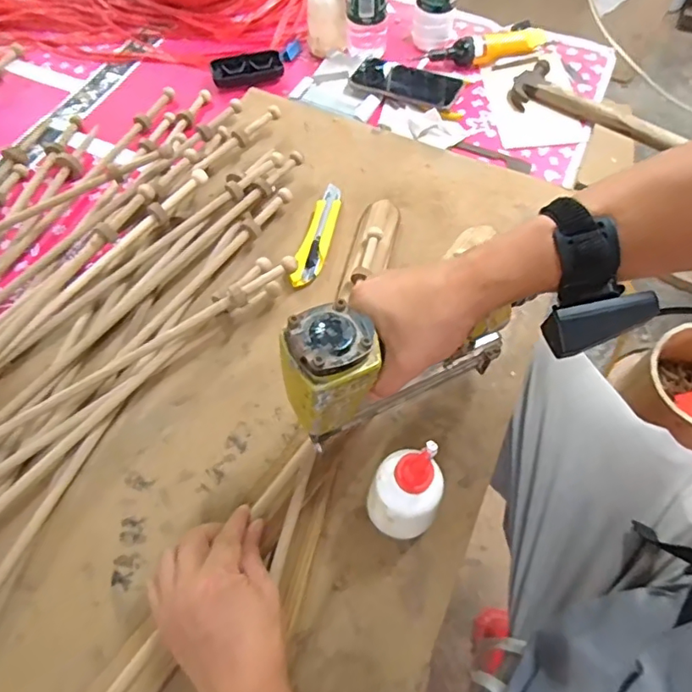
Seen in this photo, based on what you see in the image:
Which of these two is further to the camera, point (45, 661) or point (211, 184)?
point (211, 184)

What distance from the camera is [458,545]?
1.571 ft

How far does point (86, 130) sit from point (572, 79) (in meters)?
0.717

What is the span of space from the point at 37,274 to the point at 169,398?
0.248 m

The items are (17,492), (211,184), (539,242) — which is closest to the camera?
(539,242)

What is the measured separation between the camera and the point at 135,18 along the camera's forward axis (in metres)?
0.848

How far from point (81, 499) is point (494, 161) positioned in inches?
25.41

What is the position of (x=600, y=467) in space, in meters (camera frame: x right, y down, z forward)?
(0.265, 0.127, 0.554)

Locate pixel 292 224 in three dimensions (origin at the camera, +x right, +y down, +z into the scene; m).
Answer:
(-0.066, -0.152, 0.662)

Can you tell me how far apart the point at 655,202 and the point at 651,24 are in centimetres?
170.7

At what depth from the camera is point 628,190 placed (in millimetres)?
335

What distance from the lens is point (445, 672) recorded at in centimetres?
97.4

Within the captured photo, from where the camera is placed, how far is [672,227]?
0.339m

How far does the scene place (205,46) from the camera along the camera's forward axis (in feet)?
2.719

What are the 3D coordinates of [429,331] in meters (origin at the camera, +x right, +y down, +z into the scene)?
(0.058, -0.010, 0.371)

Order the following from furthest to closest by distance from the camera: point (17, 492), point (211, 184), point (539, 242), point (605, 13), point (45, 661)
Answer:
point (605, 13), point (211, 184), point (17, 492), point (45, 661), point (539, 242)

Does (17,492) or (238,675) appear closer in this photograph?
(238,675)

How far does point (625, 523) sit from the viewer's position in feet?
1.705

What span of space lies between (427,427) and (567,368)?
0.192 metres

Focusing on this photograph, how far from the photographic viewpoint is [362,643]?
453mm

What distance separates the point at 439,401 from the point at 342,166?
0.349 metres

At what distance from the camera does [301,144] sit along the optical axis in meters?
0.730

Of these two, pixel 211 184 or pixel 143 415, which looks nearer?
pixel 143 415
